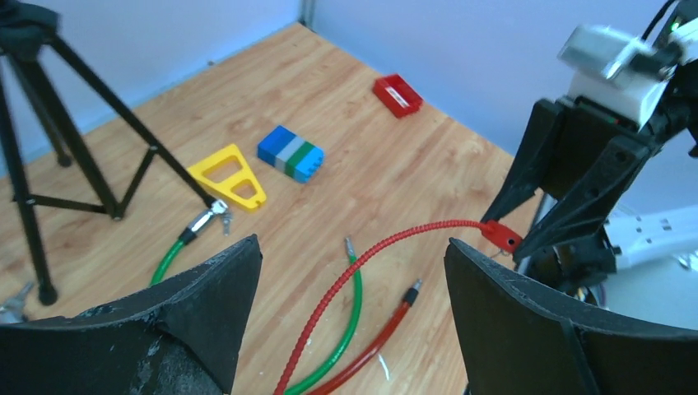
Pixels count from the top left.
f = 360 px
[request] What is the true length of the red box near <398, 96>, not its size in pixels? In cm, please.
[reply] Around 11.0 cm long.
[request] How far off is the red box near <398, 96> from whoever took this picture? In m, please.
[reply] 0.779 m.
